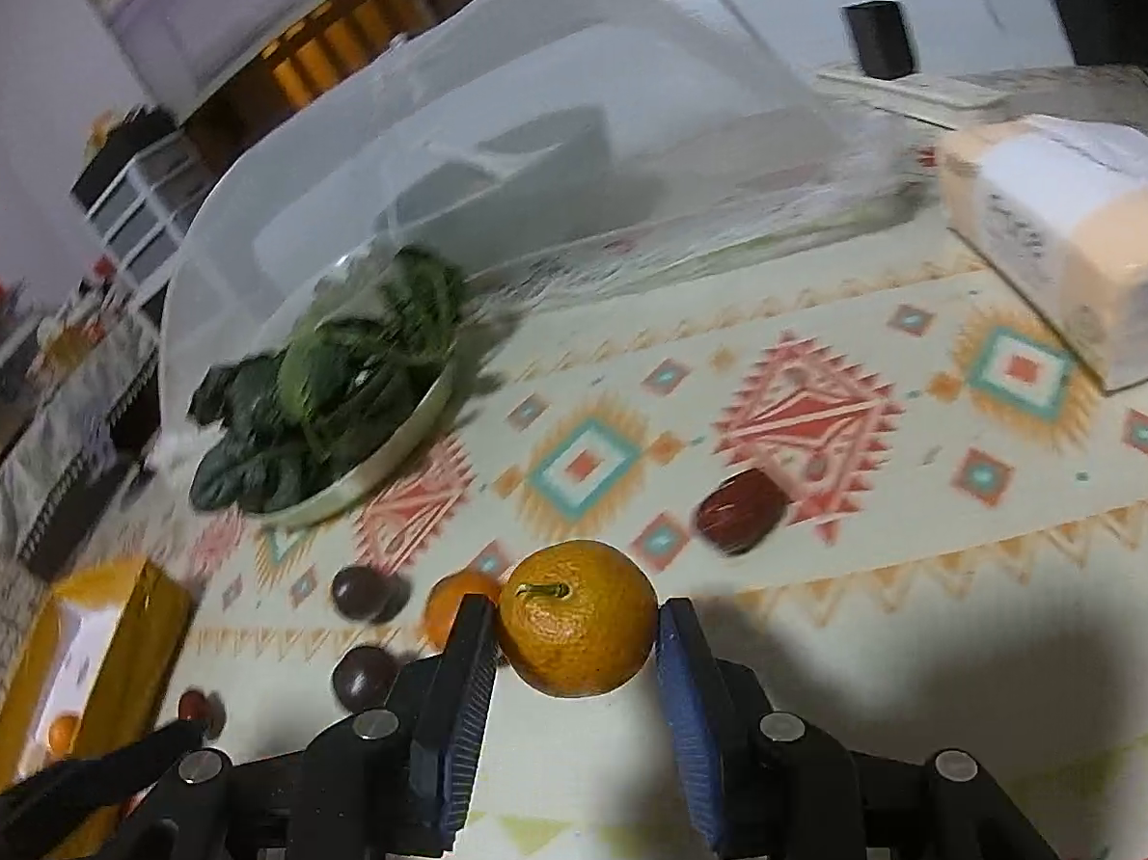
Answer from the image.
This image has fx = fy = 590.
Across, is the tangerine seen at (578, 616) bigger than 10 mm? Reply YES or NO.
YES
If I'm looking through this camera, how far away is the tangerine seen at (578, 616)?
roughly 108 mm
